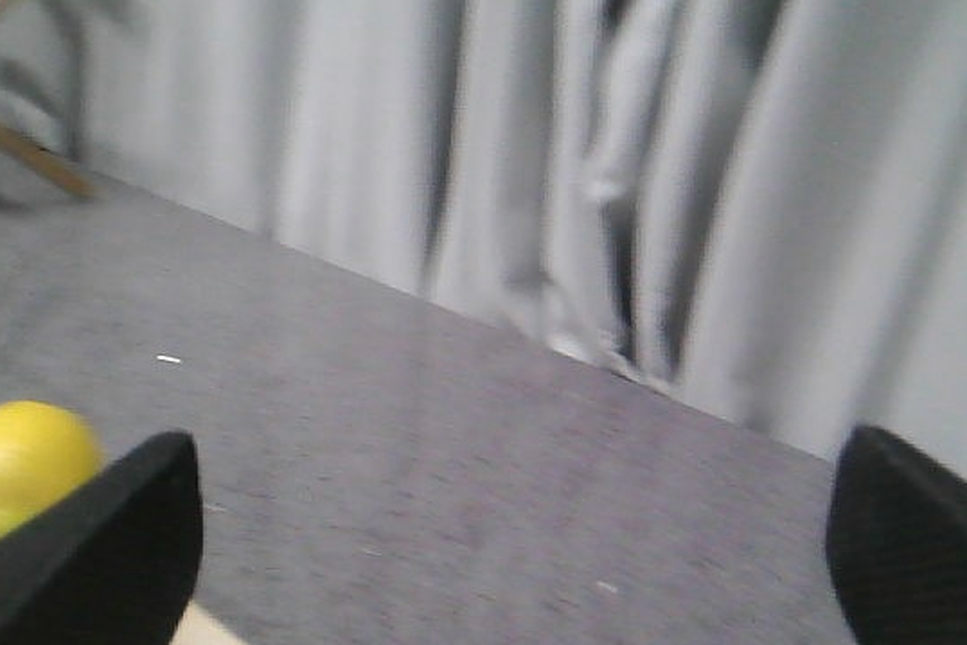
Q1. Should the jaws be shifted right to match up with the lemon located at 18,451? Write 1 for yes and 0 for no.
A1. 0

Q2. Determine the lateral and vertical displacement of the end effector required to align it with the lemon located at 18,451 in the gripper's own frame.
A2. 0.196 meters left, 0.122 meters down

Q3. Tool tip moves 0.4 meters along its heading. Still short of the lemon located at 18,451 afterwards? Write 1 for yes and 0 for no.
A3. 0

